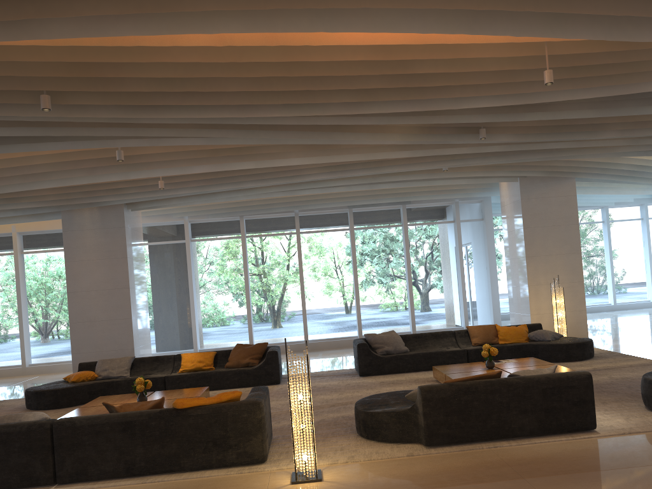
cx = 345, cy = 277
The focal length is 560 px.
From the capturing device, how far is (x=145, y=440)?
5082 millimetres

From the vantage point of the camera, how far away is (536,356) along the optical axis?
963 centimetres

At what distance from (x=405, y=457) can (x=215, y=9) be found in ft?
13.0

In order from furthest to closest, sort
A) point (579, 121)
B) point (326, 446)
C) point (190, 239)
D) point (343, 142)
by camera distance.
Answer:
point (190, 239) > point (579, 121) > point (343, 142) > point (326, 446)

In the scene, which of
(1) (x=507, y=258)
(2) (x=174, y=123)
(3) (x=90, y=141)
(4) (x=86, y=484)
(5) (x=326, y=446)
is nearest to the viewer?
(4) (x=86, y=484)

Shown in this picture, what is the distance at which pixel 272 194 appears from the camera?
38.0ft

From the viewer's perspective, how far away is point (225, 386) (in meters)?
9.36

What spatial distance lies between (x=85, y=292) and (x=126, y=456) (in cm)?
736

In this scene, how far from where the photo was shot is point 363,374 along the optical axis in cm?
953

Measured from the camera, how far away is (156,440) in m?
5.09

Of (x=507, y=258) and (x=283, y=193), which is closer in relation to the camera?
(x=283, y=193)

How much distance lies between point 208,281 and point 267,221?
2133 millimetres

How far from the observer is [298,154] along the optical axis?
863 centimetres

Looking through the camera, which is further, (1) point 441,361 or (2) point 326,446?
(1) point 441,361

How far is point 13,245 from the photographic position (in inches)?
542

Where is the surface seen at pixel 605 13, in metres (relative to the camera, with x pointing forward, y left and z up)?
(4.50, -2.07, 2.10)

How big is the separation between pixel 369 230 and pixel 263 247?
2765 mm

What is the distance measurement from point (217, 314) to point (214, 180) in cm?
502

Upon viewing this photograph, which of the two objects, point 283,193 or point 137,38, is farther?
point 283,193

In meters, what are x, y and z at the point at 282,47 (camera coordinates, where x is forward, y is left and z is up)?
(5.55, 0.62, 2.26)

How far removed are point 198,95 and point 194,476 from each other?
148 inches

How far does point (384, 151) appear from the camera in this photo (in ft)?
28.6

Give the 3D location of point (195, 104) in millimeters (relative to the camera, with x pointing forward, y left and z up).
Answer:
(5860, 1561, 1795)
